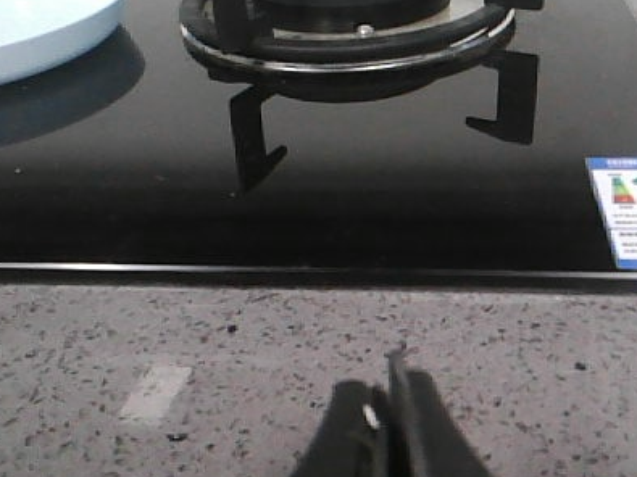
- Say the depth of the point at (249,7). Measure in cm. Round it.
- roughly 39 centimeters
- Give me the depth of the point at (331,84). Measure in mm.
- roughly 348 millimeters
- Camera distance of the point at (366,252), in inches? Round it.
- roughly 9 inches
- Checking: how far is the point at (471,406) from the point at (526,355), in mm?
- roughly 24 millimeters
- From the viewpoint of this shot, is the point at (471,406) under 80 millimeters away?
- nope
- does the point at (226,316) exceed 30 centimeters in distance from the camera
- nope
